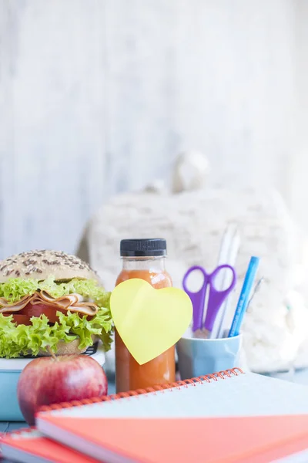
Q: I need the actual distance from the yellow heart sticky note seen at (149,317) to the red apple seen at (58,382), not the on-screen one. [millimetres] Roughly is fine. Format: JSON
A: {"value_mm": 109}
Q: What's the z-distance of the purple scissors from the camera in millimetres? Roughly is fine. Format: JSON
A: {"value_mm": 738}
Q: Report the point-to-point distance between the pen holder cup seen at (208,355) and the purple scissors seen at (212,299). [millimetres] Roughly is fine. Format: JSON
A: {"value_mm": 52}
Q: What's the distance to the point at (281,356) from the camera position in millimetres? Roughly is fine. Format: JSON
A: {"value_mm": 839}
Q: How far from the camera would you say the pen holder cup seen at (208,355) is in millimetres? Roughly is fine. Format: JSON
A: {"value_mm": 724}
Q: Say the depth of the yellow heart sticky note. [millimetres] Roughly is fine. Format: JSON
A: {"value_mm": 699}
